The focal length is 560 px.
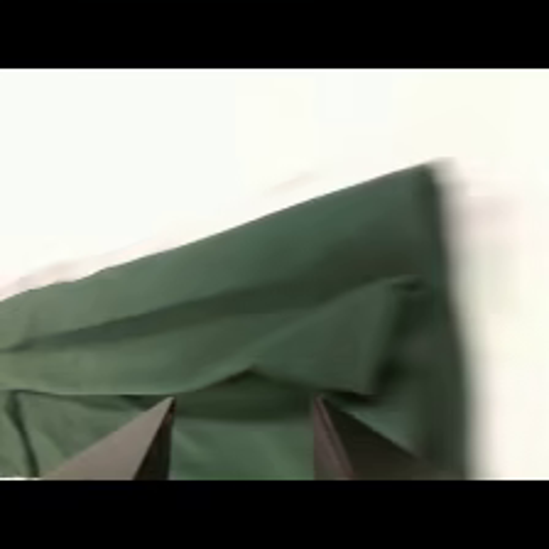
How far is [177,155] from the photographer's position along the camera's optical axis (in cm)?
28.2

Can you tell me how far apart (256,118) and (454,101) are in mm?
87

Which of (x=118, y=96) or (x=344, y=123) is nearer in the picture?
(x=344, y=123)

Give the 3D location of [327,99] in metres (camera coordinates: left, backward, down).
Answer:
(-0.033, -0.208, -0.076)

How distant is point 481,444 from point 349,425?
0.06m

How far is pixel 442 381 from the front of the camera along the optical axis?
19.7 cm

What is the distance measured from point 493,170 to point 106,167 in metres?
0.23

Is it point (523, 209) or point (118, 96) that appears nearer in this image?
point (523, 209)

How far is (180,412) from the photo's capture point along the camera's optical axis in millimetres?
280

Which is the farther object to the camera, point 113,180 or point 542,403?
point 113,180

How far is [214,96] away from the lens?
252 mm

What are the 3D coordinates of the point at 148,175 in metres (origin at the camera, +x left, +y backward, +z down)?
(0.049, -0.303, -0.070)

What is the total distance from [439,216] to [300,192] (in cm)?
6.1

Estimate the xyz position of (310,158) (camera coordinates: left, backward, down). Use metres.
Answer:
(-0.028, -0.220, -0.058)

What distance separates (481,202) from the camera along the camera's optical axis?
0.576 feet

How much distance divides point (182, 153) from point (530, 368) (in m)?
0.18

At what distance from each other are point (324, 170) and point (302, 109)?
2.5 cm

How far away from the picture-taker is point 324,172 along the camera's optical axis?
0.712 feet

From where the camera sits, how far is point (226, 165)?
0.26 meters

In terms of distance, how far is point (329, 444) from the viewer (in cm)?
17.2

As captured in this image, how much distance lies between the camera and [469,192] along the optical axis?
6.99 inches
